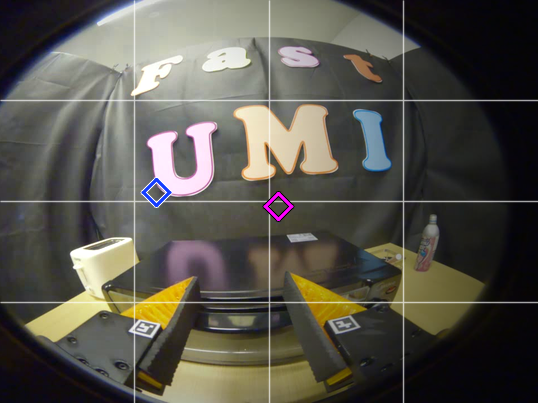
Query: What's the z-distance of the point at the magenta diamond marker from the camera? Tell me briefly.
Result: Depth: 25.7 inches.
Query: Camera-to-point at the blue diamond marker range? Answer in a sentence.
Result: The camera is 25.0 inches from the point at the blue diamond marker.
